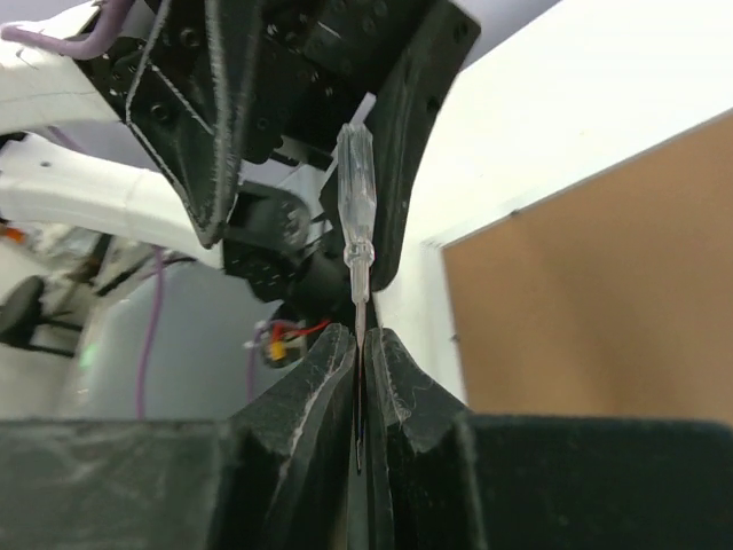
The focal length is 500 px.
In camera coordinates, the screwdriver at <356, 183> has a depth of 16.9 cm.
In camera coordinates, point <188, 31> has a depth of 17.3 cm.
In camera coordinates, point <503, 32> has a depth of 63.7 cm.
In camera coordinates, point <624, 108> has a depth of 43.2 cm.
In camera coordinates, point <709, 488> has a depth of 3.0 cm.
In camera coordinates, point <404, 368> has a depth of 10.3 cm.
